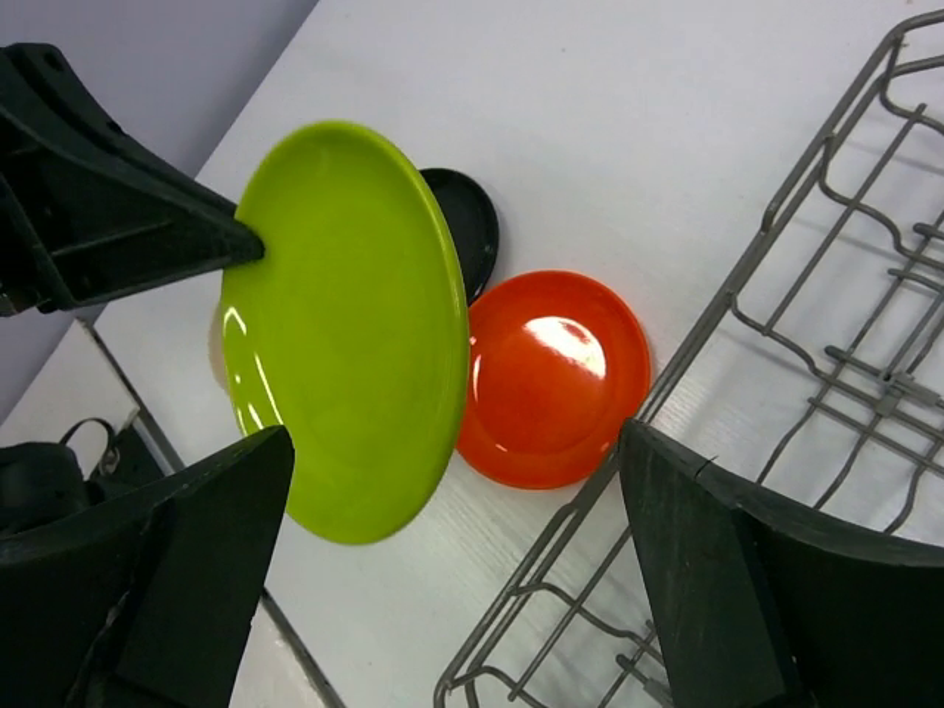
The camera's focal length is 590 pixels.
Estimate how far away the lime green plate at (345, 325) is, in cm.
20.3
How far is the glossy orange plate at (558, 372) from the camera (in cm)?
39.6
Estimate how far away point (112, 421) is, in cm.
59.1
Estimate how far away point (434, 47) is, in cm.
53.8
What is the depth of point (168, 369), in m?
0.58
